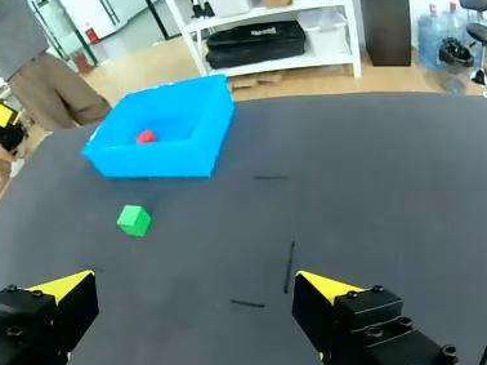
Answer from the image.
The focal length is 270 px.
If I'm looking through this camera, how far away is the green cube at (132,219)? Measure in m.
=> 0.351 metres.
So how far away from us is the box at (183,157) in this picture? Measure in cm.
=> 36.7 centimetres.
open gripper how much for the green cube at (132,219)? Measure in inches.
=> 1.8 inches.
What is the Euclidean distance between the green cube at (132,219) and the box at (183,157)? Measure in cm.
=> 10.8 centimetres.
